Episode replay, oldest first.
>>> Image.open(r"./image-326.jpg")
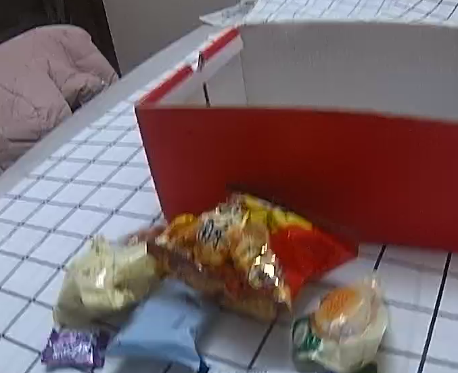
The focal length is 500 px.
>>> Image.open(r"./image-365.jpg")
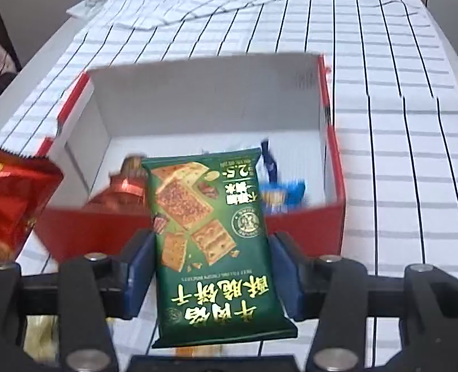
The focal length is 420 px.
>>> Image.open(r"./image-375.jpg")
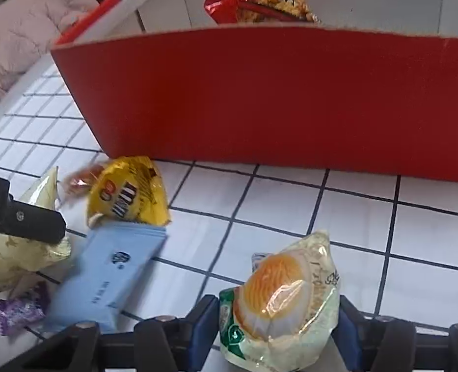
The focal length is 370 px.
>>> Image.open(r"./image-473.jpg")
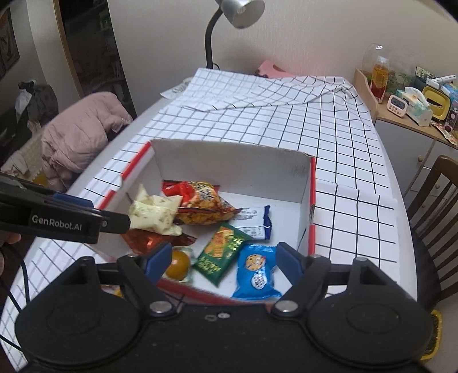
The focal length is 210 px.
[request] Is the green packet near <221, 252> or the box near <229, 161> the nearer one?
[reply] the green packet
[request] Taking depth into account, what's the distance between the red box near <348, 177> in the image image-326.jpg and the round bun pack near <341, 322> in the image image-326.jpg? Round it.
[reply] 11 centimetres
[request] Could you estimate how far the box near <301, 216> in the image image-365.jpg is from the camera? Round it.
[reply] 30 centimetres
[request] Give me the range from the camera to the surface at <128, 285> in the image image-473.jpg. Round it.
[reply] 7 centimetres
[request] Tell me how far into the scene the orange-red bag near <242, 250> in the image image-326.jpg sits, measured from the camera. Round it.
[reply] 28 centimetres
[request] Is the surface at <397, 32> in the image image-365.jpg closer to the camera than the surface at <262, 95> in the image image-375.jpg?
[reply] no
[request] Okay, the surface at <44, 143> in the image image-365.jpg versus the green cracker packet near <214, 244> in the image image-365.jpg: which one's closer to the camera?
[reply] the green cracker packet near <214, 244> in the image image-365.jpg
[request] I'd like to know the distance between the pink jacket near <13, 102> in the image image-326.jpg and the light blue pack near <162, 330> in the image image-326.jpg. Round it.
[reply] 98 centimetres
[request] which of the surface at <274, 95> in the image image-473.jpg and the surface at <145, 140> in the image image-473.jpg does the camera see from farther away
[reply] the surface at <274, 95> in the image image-473.jpg
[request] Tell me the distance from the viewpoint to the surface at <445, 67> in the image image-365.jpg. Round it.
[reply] 57 centimetres
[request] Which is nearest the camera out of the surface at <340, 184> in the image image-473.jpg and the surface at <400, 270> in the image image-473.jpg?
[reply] the surface at <400, 270> in the image image-473.jpg
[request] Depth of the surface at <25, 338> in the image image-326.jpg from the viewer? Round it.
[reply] 33 centimetres
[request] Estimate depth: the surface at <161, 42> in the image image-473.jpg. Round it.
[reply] 87 centimetres
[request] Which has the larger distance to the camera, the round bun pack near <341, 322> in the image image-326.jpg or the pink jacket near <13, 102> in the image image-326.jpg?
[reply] the pink jacket
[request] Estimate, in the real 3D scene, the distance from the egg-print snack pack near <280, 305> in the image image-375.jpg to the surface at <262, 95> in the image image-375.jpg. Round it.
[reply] 12 centimetres
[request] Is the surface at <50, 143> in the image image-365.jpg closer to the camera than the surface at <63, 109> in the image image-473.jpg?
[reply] yes
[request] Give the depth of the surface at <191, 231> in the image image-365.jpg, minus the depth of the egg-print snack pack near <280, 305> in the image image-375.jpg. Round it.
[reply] 2 centimetres
